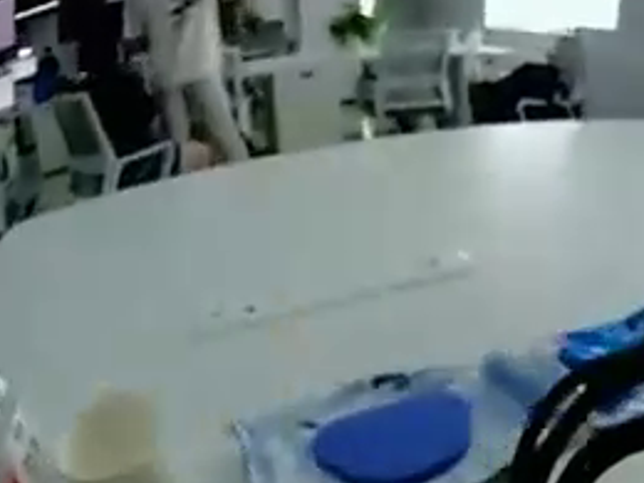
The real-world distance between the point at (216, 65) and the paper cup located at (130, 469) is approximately 8 ft.
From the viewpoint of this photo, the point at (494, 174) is 3 ft away.
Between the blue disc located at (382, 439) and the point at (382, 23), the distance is 12 ft.
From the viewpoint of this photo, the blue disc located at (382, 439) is 1 ft away.
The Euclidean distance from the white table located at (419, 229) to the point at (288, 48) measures 18 ft.
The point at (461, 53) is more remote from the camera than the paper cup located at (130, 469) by 9 ft.
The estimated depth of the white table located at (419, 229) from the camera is 2 ft.
